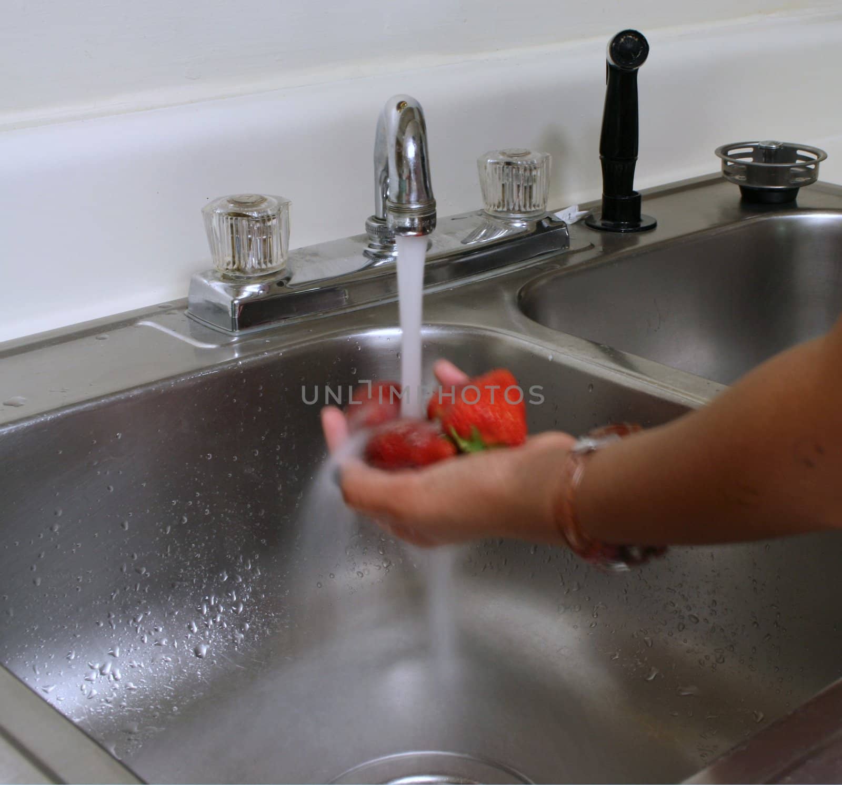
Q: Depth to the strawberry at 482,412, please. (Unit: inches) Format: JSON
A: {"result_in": 33.9}
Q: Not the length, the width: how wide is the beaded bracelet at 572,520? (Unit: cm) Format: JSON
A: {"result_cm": 5.8}
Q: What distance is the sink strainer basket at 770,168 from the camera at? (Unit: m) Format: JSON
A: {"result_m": 1.261}
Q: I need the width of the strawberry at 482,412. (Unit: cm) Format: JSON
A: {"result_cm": 4.0}
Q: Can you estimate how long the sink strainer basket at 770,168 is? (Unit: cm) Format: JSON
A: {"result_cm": 7.8}
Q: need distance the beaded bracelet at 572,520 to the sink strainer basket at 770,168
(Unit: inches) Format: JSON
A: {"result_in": 26.7}
